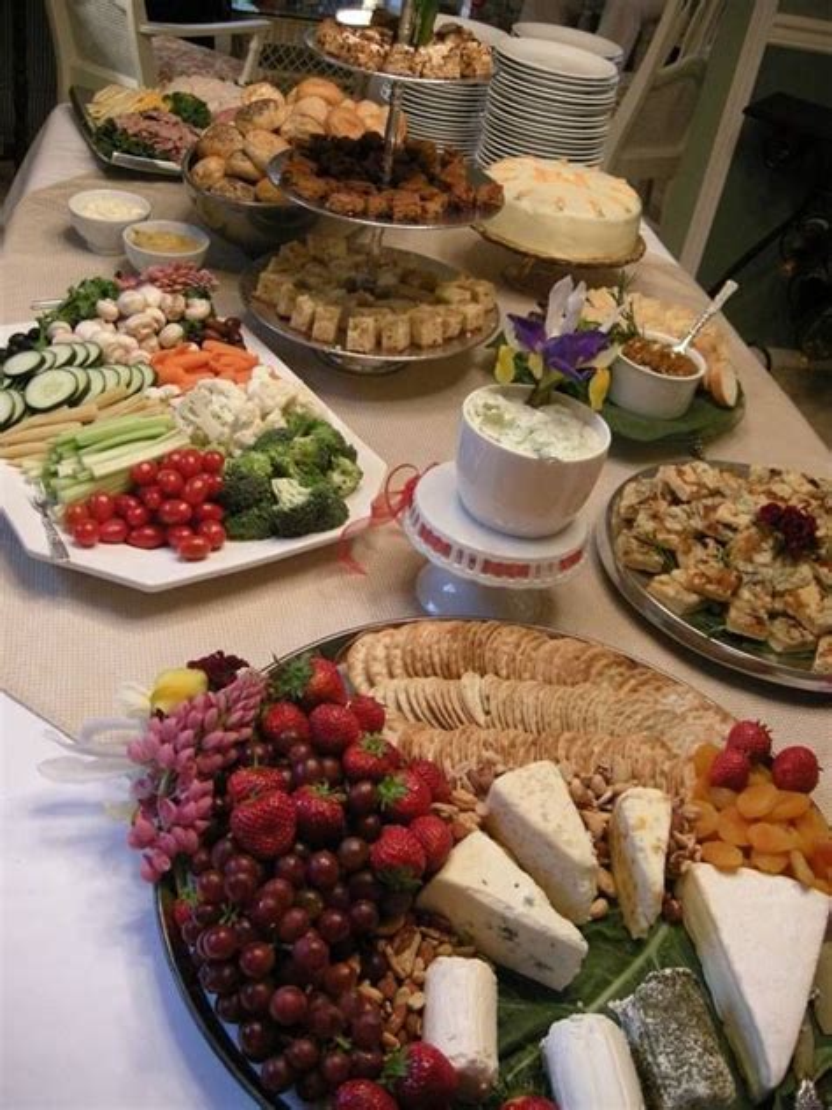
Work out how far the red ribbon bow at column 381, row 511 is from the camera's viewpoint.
~5.2 ft.

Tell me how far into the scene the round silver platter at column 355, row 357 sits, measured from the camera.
~5.8 ft.

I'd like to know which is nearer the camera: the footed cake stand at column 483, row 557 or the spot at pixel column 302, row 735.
The spot at pixel column 302, row 735.

